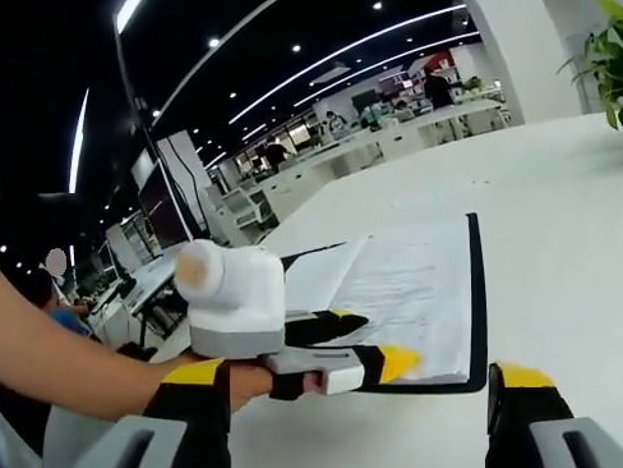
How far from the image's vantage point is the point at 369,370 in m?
0.180

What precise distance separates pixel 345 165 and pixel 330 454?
3469 mm

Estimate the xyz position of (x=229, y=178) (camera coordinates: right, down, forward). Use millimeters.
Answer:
(-1788, -1192, 5543)

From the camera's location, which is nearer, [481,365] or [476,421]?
[476,421]

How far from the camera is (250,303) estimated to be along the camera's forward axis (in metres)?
0.159

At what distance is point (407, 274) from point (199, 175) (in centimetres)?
492.3

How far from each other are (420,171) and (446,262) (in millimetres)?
533

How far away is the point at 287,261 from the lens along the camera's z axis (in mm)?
617

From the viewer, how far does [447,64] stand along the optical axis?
17.043ft

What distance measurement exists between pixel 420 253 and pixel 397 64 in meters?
7.158

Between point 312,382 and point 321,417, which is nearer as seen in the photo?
point 312,382

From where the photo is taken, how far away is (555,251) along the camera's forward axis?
0.713 feet

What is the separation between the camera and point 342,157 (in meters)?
3.416

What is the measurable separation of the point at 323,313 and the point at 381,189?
1.946ft

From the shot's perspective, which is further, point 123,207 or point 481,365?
point 123,207

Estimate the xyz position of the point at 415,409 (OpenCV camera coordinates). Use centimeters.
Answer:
(7.9, 14.1, 17.1)

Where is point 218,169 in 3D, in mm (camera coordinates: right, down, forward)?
(-2032, -1396, 5511)

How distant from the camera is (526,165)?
44.6cm

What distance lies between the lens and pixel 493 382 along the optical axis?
0.354 ft

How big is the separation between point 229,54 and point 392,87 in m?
3.034

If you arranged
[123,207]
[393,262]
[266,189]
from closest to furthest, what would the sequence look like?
1. [393,262]
2. [266,189]
3. [123,207]

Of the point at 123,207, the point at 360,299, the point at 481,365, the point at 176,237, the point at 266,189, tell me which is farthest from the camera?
the point at 123,207

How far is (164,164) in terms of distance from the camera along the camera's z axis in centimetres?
59.9
